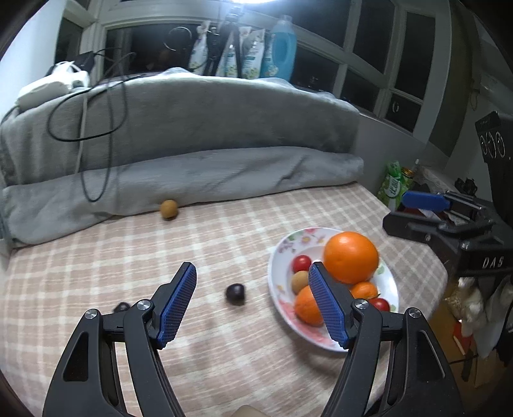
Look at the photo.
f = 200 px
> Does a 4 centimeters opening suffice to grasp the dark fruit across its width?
Yep.
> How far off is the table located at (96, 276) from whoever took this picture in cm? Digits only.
18.0
